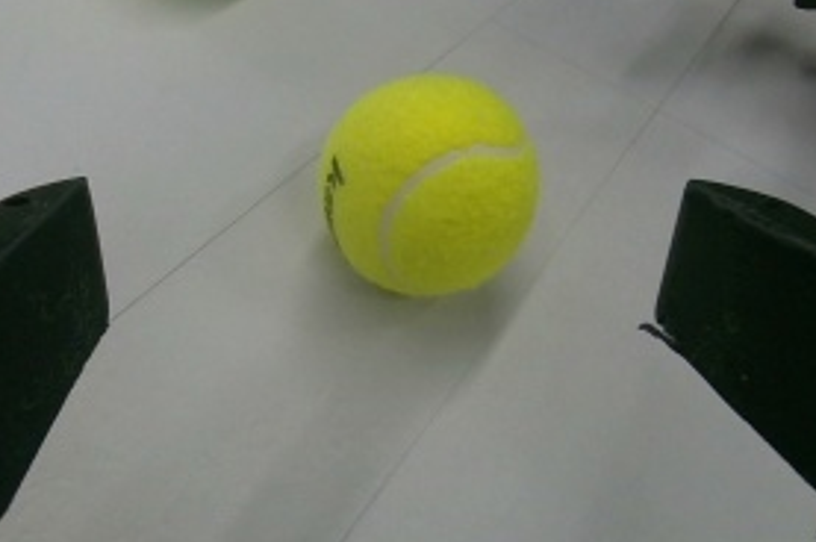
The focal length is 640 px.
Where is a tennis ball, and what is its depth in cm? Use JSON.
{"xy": [431, 178], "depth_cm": 16.6}
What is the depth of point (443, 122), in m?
0.169
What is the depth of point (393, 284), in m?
0.187
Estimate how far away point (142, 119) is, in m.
0.244
